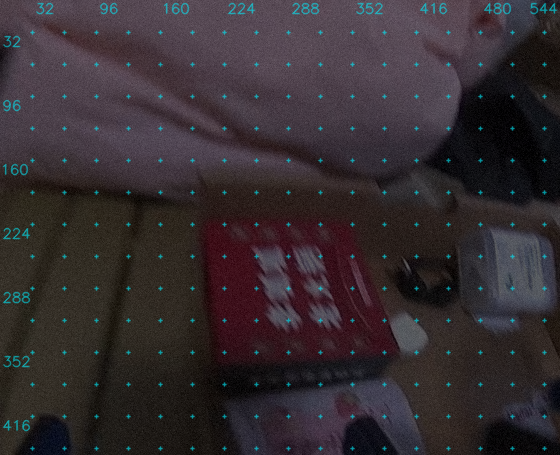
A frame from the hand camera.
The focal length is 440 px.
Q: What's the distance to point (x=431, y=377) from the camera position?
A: About 270 mm
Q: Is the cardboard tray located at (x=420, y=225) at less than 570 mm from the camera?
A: Yes
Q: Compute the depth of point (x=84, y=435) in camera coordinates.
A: About 196 mm
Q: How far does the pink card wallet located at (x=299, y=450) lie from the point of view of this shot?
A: About 199 mm
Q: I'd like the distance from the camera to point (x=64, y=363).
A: About 224 mm
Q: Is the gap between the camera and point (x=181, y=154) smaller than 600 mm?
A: Yes
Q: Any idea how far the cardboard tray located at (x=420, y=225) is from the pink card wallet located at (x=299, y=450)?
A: About 190 mm
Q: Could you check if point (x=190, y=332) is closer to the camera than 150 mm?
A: No
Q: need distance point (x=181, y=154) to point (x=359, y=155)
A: About 135 mm
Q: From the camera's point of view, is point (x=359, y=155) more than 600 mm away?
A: No
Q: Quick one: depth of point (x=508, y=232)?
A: About 312 mm
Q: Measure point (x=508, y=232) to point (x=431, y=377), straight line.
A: About 132 mm
